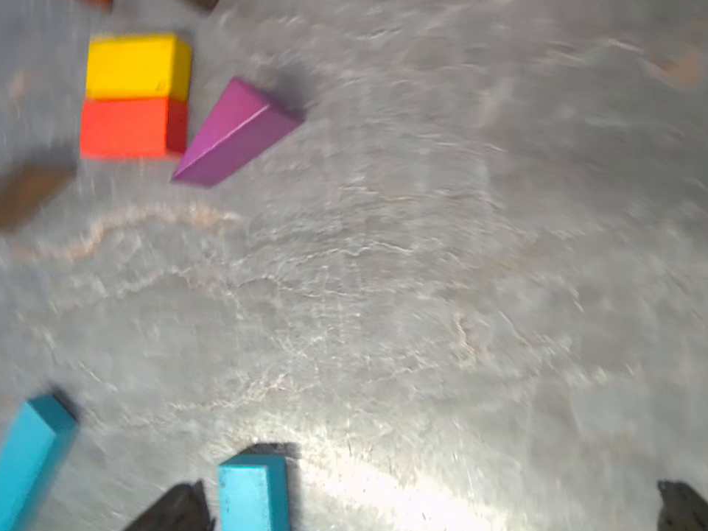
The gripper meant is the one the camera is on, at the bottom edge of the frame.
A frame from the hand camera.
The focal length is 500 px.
Q: How far in the gripper's pointing direction does the yellow block at pixel column 137, row 68 lie beyond the fingertips?
1) 0.309 metres
2) 0.212 metres
A: 2
Q: How far in the gripper's pointing direction does the red block at pixel column 127, row 129 lie beyond the fingertips?
1) 0.078 metres
2) 0.124 metres
3) 0.197 metres
A: 3
Q: Left of the end effector or right of it, where's the red block at pixel column 127, row 129?
1) left
2) right
A: 1
Q: left shift needed to align gripper with the yellow block at pixel column 137, row 68?
1) Yes
2) No
A: 1
Q: What is the vertical displacement of the yellow block at pixel column 137, row 68 from the gripper axis in the end effector's frame?
1) down: 0.045 metres
2) up: 0.045 metres
A: 2
Q: Determine, in the wrist camera frame, whether the TCP must shift up or down to point straight at the red block at pixel column 127, row 129.
1) down
2) up
A: 2
